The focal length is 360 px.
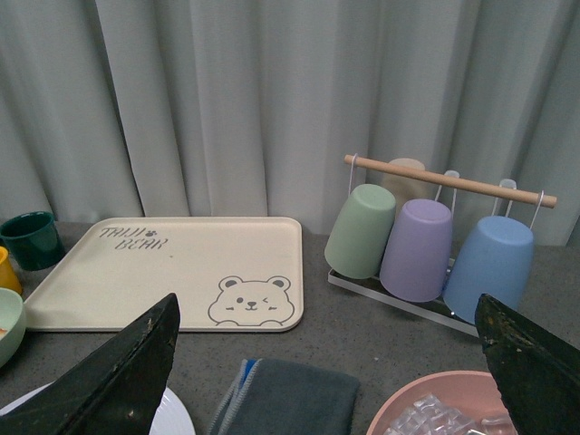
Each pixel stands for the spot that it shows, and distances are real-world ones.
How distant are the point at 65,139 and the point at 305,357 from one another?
1.708 ft

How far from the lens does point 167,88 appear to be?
1.838 feet

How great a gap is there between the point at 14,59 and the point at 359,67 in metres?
0.522

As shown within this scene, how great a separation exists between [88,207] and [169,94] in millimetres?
282

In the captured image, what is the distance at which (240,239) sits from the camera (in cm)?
63.7

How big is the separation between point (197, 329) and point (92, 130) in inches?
14.57

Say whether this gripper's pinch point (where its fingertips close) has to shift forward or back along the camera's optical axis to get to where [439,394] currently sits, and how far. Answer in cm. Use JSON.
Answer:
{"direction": "forward", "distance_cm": 19.3}

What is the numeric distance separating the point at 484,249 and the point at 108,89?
0.569 meters

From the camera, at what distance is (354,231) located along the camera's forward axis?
44.0cm

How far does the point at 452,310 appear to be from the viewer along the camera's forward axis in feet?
1.373

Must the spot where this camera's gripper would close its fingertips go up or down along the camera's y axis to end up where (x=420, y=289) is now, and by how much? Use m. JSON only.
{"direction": "down", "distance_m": 0.057}

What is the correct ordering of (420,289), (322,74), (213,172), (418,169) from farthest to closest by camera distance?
(213,172)
(322,74)
(418,169)
(420,289)

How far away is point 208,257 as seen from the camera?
59.1cm

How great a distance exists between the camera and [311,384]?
1.228ft

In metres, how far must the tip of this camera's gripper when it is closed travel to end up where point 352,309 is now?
0.415

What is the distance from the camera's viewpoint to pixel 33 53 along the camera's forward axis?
0.521 meters

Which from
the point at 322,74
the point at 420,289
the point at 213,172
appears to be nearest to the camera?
the point at 420,289

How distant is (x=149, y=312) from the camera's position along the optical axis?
89mm

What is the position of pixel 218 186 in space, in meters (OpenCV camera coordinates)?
(-0.125, -0.062, 0.632)

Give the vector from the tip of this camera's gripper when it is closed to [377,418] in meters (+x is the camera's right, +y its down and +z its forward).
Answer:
(0.055, 0.120, 0.159)

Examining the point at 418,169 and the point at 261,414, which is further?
the point at 418,169

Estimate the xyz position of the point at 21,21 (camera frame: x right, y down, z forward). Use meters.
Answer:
(-0.375, -0.280, 0.500)

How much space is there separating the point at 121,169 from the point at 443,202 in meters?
0.524

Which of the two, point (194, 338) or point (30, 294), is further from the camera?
point (30, 294)

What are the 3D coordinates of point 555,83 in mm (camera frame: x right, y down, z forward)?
(400, -208, 539)

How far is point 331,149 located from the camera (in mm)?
578
